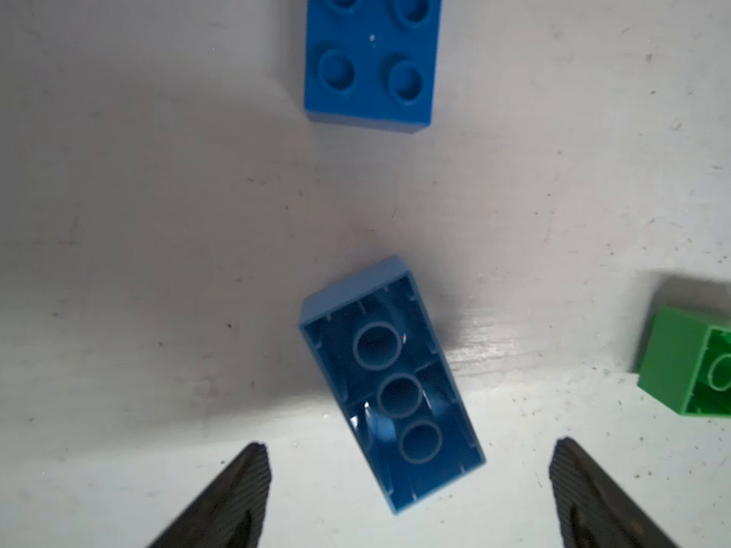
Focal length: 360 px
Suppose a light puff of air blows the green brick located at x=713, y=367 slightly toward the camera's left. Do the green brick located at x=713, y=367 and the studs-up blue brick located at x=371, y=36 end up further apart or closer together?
Closer together.
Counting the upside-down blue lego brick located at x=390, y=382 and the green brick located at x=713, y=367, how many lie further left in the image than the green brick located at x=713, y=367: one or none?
One.
